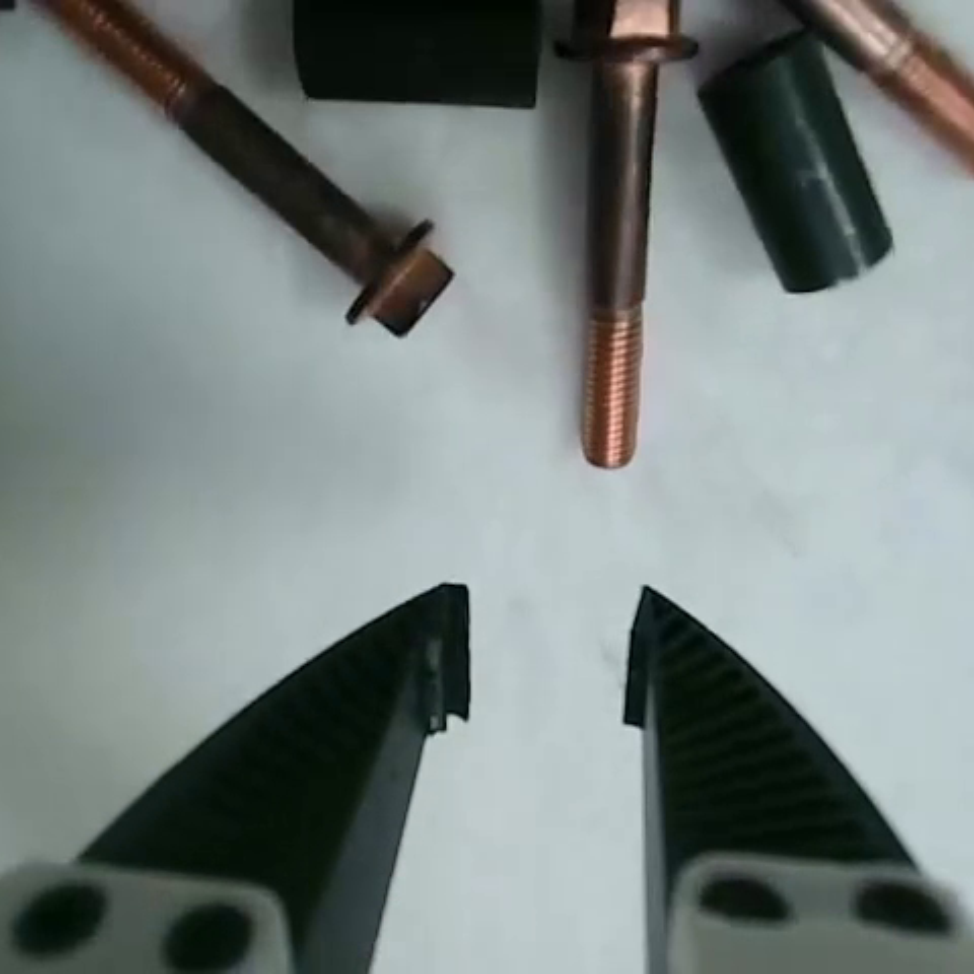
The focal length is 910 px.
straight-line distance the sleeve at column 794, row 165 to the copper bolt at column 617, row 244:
2.8 centimetres
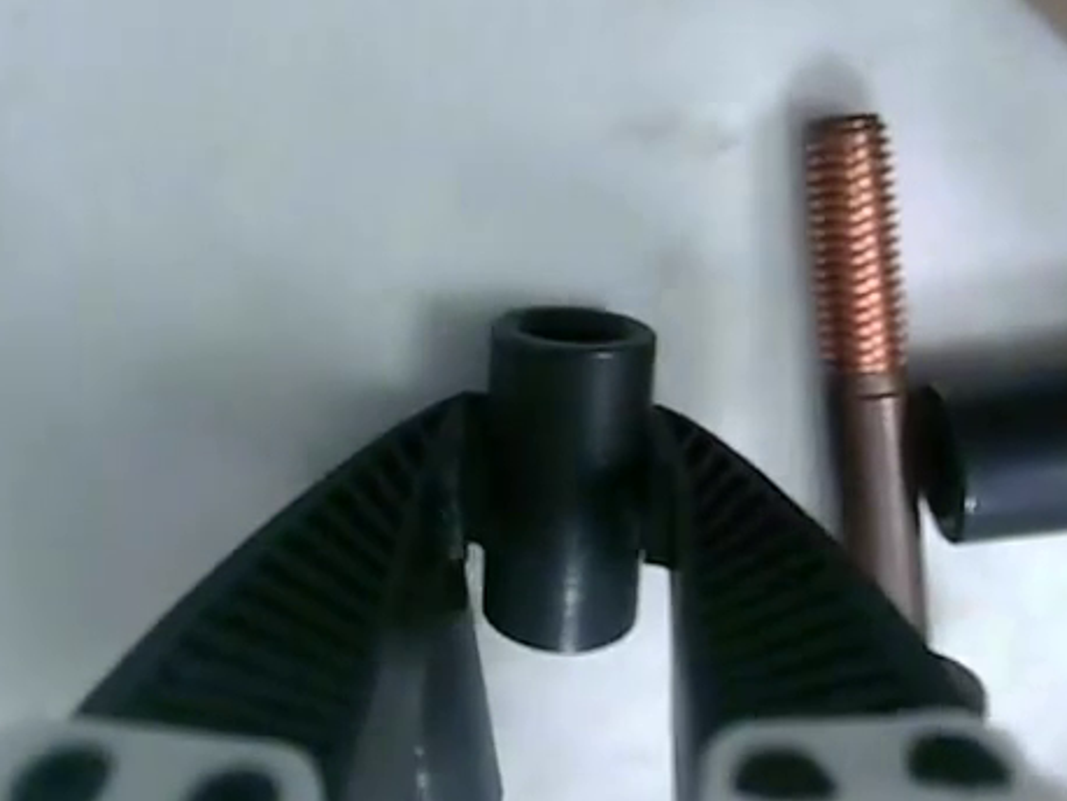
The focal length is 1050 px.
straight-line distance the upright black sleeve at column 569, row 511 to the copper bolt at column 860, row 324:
3.7 centimetres
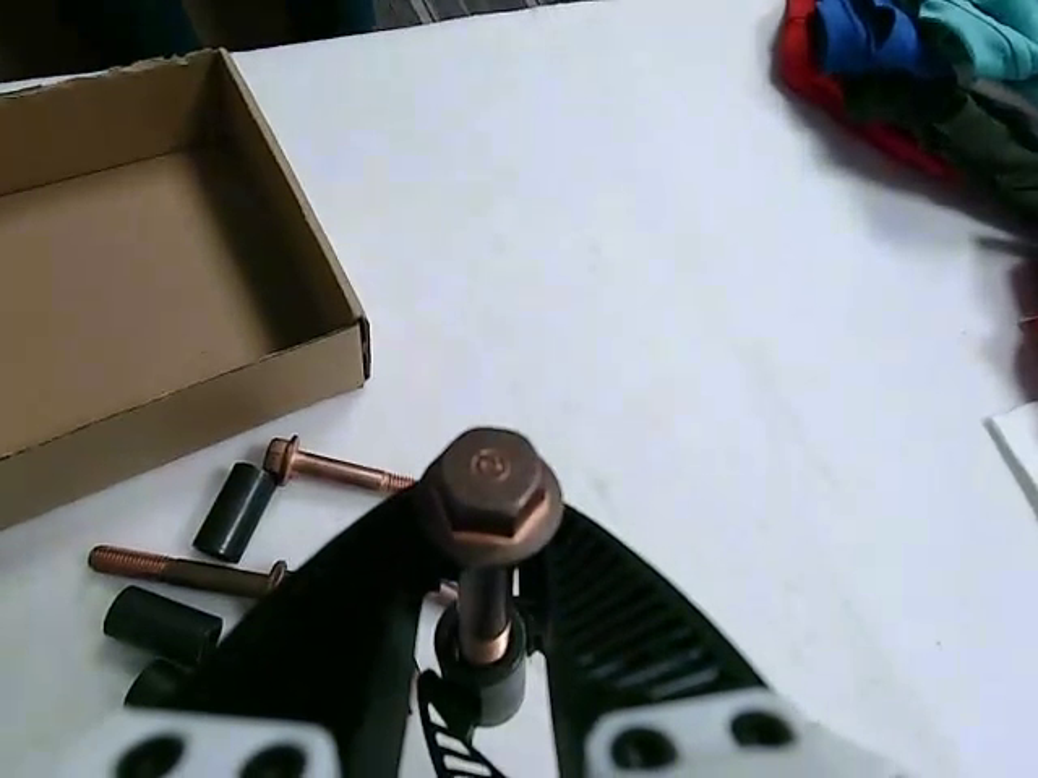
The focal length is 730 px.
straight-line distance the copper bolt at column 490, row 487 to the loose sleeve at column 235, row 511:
19.7 centimetres
